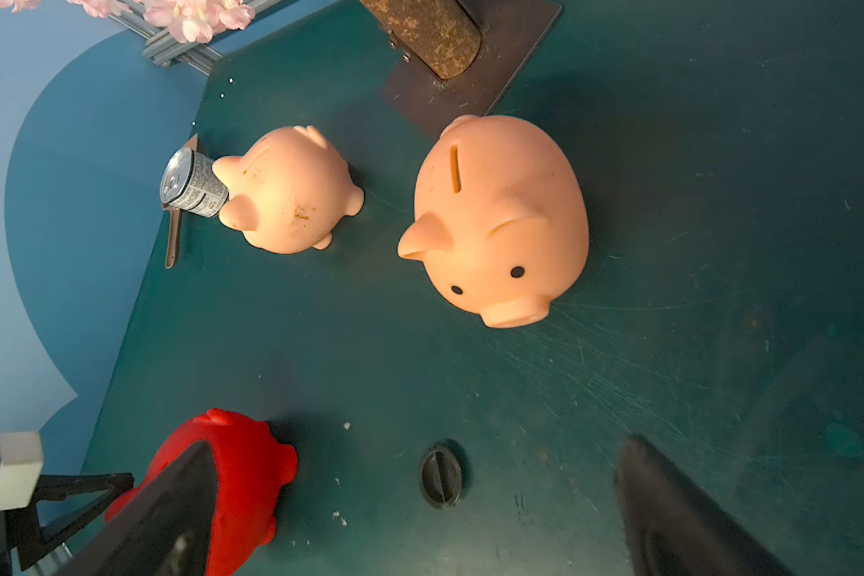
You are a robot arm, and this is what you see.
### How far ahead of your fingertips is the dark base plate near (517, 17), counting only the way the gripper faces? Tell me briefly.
About 36.3 cm along the axis.

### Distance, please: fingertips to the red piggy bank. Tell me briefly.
30.8 cm.

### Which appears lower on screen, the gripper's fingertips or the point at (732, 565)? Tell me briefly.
The point at (732, 565) is lower in the image.

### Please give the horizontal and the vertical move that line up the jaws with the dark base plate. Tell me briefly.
About 9.6 cm right and 6.4 cm up.

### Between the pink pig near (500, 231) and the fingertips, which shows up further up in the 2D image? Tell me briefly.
The pink pig near (500, 231) is further up in the 2D image.

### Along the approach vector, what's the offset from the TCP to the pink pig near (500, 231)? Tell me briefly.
The pink pig near (500, 231): 13.8 cm.

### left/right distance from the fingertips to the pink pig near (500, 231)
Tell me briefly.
Looks like 4.7 cm right.

